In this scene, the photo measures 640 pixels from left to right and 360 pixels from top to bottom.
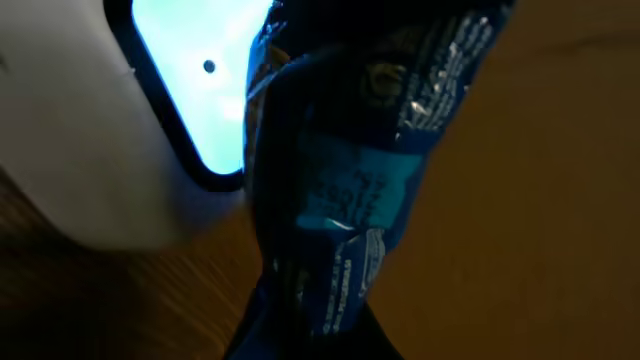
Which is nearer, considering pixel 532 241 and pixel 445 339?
pixel 532 241

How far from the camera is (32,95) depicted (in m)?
0.078

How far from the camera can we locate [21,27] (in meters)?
0.067

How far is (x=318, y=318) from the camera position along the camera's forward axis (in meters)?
0.065

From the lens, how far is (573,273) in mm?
240

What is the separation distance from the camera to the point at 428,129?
58 mm

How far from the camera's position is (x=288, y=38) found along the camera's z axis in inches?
2.58

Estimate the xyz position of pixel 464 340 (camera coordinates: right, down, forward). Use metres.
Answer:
(0.149, 0.164, 0.326)

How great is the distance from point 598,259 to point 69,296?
31.2 centimetres

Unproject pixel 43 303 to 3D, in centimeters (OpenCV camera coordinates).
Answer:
(-10.2, 4.6, 11.9)

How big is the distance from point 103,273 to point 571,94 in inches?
9.72

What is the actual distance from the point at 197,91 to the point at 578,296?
0.310 meters

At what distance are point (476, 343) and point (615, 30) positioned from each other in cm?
29.2

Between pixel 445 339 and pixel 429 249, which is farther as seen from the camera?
pixel 445 339

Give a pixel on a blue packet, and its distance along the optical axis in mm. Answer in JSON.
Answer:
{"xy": [340, 201], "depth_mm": 60}

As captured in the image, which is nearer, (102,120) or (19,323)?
(102,120)

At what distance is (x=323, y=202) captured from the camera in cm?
6.1

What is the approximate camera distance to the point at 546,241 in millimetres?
233
